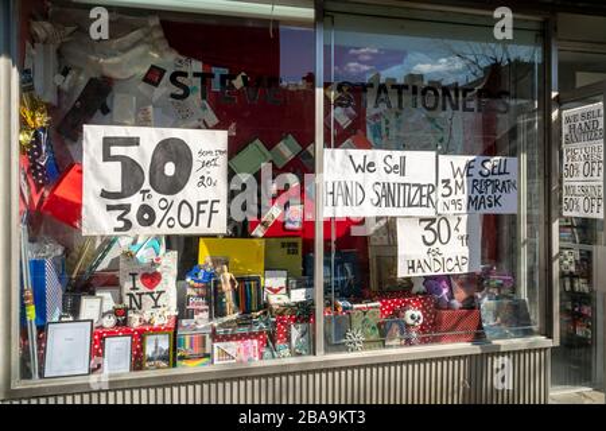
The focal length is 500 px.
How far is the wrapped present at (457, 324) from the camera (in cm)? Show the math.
Edge pixels: (435, 325), (480, 325)
True span: about 34.7 cm
Span in the image = 480 - 435 = 45 px
Depth = focal length * true span / span in the image = 500 * 34.7 / 45 = 385.6 cm
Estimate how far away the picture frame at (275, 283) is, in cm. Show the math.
Edge pixels: (275, 270), (275, 301)
True span: about 23.5 cm
Span in the image = 301 - 270 = 31 px
Depth = focal length * true span / span in the image = 500 * 23.5 / 31 = 379.0 cm
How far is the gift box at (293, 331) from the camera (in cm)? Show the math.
Edge pixels: (274, 330), (311, 330)
True span: about 27.0 cm
Span in the image = 311 - 274 = 37 px
Depth = focal length * true span / span in the image = 500 * 27.0 / 37 = 364.9 cm
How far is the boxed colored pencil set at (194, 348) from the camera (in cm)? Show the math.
Edge pixels: (194, 329), (194, 366)
True span: about 25.0 cm
Span in the image = 366 - 329 = 37 px
Depth = focal length * true span / span in the image = 500 * 25.0 / 37 = 337.8 cm
